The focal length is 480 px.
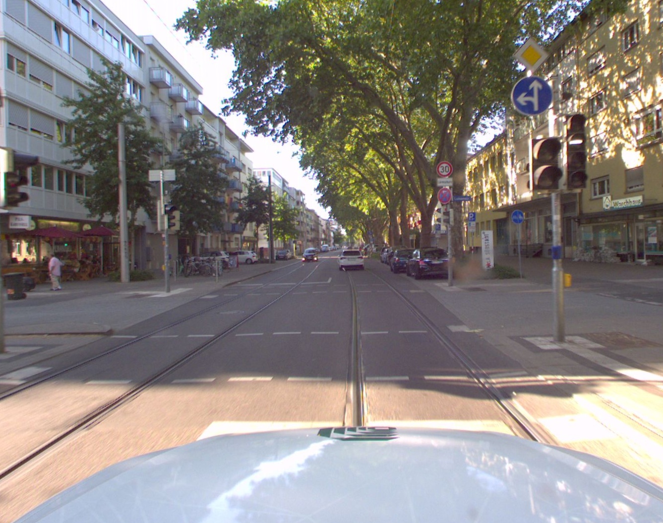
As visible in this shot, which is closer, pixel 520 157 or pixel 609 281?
pixel 609 281

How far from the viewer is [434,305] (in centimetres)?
1224

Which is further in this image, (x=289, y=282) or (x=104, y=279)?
(x=104, y=279)

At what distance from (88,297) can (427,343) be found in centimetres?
1394

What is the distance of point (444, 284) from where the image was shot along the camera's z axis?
18580 millimetres

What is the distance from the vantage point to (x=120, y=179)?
79.2 feet

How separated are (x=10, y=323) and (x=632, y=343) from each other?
12458 millimetres

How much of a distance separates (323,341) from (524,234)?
135 feet

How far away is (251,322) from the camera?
10550 mm

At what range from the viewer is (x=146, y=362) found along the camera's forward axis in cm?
697

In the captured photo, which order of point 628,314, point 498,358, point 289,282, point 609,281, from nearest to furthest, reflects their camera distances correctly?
point 498,358 → point 628,314 → point 609,281 → point 289,282

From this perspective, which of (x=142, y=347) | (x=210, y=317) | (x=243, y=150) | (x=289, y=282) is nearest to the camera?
(x=142, y=347)

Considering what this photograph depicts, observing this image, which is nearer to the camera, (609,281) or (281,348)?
(281,348)

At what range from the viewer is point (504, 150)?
48.9 meters

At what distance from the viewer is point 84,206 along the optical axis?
26.9m

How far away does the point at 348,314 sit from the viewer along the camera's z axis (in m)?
11.0

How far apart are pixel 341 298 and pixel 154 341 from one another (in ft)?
22.0

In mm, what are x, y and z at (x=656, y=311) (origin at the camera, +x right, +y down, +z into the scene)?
(6799, 1033, 9806)

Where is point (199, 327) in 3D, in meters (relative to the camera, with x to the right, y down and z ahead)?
(-2.66, 1.31, 9.97)

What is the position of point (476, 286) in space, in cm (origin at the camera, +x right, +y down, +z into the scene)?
(533, 89, 1743)

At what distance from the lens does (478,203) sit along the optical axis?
59.5 metres

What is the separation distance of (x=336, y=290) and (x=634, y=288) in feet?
31.9

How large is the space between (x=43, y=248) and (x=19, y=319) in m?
17.5
